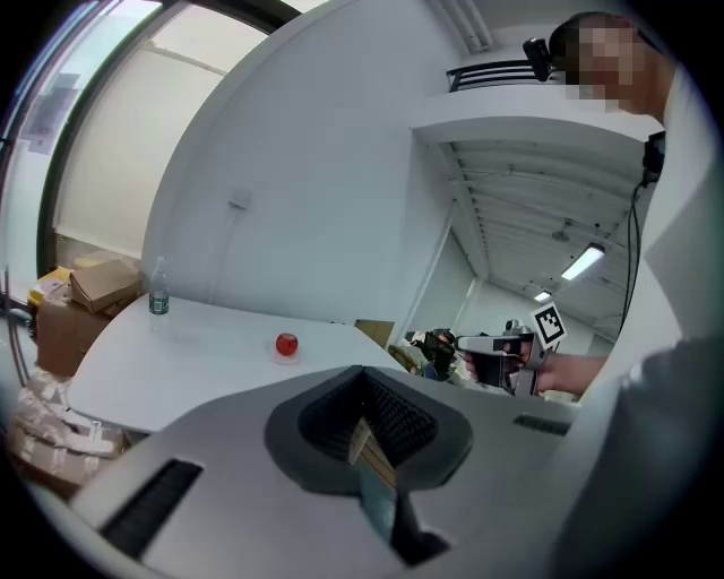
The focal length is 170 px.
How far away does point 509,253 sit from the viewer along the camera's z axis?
2.766 m

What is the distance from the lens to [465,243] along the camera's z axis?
292.0cm

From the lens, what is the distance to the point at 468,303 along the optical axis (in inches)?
181.13

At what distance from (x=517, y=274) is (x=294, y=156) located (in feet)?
16.176

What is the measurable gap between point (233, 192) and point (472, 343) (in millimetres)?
938

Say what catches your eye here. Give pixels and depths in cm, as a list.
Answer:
- apple (285,344): 54.0 cm

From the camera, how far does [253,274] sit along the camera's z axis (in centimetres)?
75.9

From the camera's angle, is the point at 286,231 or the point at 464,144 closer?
the point at 286,231

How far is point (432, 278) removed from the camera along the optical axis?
2.576m

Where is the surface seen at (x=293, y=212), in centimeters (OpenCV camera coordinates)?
(-34.7, -38.3, 78.5)

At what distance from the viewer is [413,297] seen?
1.934 meters

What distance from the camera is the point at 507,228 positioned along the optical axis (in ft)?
6.841

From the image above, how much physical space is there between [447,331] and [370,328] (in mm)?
3493

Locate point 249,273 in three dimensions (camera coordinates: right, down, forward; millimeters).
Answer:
(-549, -72, 741)

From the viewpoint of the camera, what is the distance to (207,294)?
2.064ft

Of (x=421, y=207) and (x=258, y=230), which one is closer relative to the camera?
(x=258, y=230)

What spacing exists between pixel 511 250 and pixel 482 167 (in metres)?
2.089

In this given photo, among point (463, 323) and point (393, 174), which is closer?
point (393, 174)
